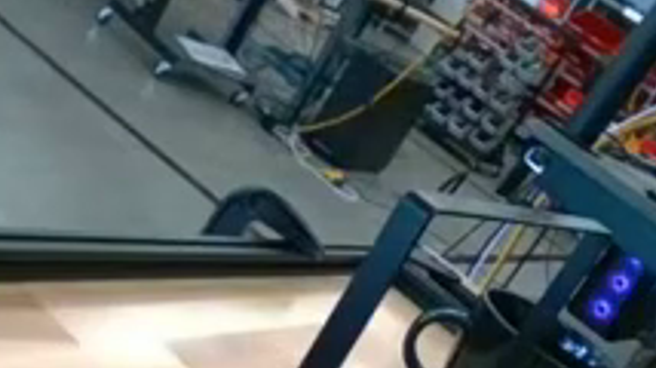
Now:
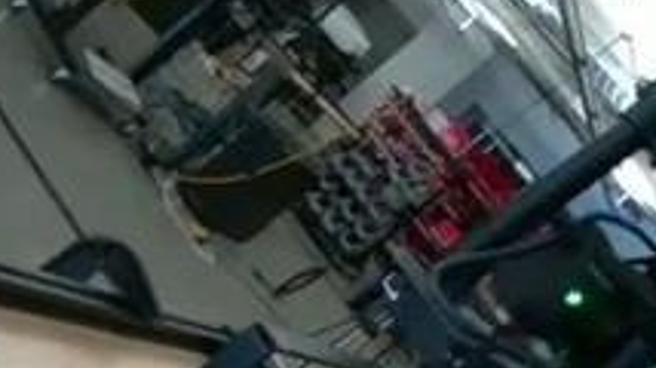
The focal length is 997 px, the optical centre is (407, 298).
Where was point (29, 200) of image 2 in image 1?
[172, 190]
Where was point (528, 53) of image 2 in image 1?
out of view
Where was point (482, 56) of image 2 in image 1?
out of view
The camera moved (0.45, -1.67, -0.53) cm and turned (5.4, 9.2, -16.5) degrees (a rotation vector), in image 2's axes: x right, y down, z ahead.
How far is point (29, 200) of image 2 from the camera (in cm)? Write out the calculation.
Match in image 1: (172, 190)
Lens distortion: small
Without the rotation = (172, 190) rotated by (-5.4, -9.2, 16.5) degrees = (29, 192)
Shift in y = 192 - 200 = -8 px, too small to triangulate
Depth ~ 306.7 cm
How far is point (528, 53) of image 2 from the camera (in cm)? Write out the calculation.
Match in image 1: out of view, so can't triangulate
Depth ~ 493.8 cm
